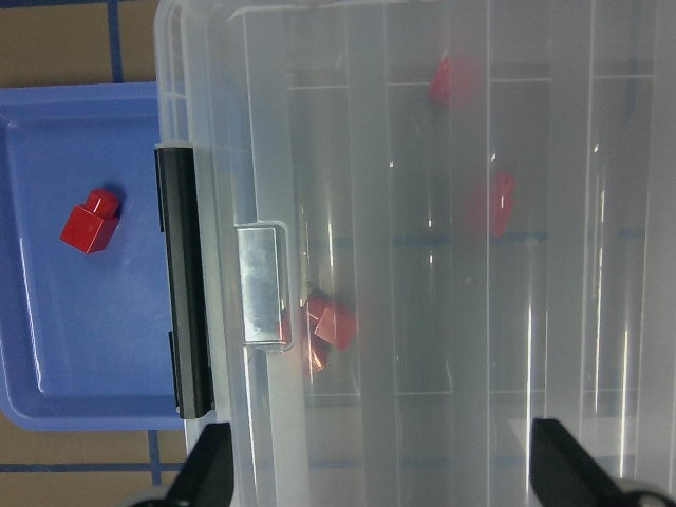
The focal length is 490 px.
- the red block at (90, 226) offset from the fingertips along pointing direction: 0.305 meters.
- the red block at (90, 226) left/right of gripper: Left.
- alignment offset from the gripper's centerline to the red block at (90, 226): Left: 0.250 meters; up: 0.050 meters.
